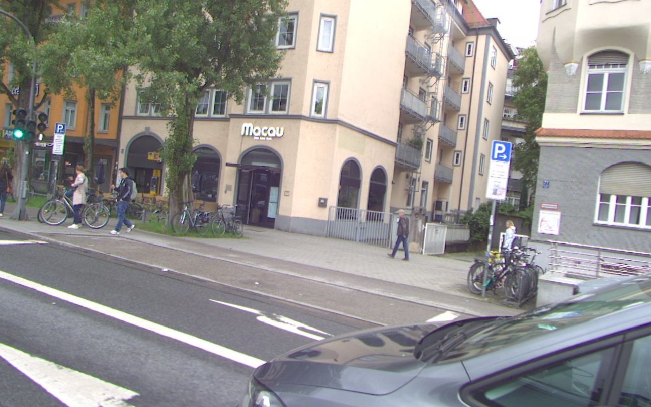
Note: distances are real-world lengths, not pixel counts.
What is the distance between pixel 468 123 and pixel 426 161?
7.78 meters

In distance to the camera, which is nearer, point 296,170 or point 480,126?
point 296,170

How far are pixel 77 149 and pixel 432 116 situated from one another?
23487mm

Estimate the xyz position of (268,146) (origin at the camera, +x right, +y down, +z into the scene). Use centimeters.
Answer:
(-272, -260, 2361)

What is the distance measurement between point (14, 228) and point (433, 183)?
101ft

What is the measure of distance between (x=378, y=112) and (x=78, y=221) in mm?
16687

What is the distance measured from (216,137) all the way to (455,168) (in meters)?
23.0

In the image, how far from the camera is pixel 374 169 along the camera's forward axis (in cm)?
2665

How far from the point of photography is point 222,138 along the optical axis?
26.4m

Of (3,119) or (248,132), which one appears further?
(3,119)

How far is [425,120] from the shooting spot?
33.8 meters

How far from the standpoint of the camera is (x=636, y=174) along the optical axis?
17051 mm

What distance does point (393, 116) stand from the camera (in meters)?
28.2

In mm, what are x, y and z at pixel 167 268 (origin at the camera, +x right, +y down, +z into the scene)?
(-3051, 1210, 9507)

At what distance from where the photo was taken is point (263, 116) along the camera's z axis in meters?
23.8

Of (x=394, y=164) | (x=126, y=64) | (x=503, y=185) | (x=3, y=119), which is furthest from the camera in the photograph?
(x=3, y=119)

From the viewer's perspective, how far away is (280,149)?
2323 cm

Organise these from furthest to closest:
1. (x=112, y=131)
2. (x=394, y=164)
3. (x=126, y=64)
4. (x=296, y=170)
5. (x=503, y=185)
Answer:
(x=112, y=131)
(x=394, y=164)
(x=296, y=170)
(x=126, y=64)
(x=503, y=185)

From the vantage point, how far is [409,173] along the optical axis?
33.7 metres

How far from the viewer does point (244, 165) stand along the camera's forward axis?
2302 cm

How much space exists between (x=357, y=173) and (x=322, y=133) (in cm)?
348

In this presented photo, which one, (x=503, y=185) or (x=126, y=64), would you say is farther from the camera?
(x=126, y=64)

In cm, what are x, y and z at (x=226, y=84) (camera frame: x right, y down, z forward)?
(-318, -369, 1594)
